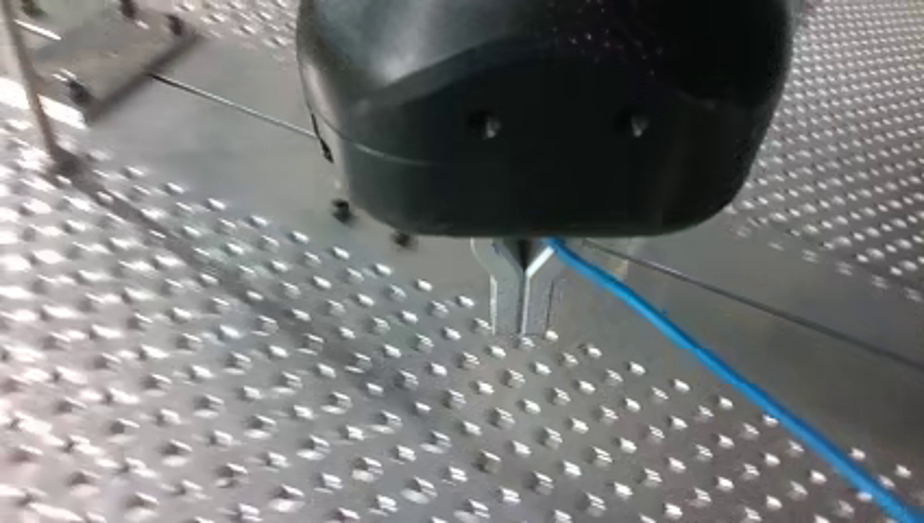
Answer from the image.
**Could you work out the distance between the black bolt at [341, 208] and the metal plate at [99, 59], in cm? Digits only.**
16

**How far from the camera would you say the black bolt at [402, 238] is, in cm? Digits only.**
31

